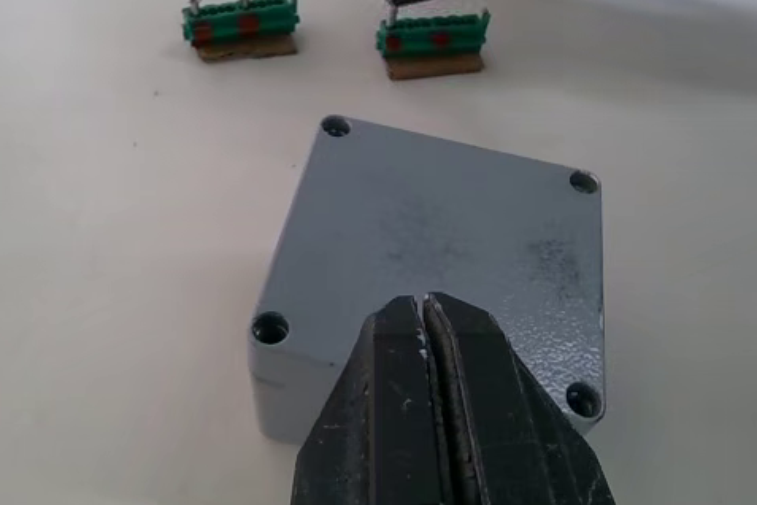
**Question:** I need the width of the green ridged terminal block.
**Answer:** 1.5 centimeters

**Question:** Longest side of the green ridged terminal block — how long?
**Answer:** 4.4 centimeters

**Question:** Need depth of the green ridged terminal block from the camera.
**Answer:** 24.2 centimeters

